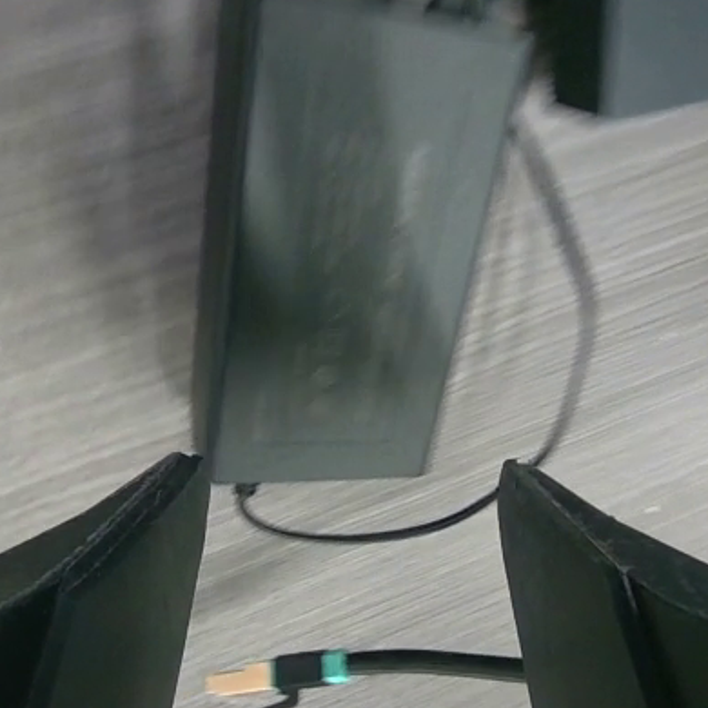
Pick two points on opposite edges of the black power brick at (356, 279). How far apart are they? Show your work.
True size ≈ 10.4 cm
Endpoints: (341, 480), (378, 2)
Apparent size = √((378 - 341)² + (480 - 2)²) = 479 px
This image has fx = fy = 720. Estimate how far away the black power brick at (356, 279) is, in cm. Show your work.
Distance from the camera = focal length · true size / apparent size = 720 · 10.4 / 479 = 15.6 cm
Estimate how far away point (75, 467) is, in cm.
19.3
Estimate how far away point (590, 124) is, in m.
0.190
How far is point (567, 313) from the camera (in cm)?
21.9
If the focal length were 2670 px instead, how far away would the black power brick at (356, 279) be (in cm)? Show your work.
Distance from the camera = focal length · true size / apparent size = 2670 · 10.4 / 479 = 58.0 cm
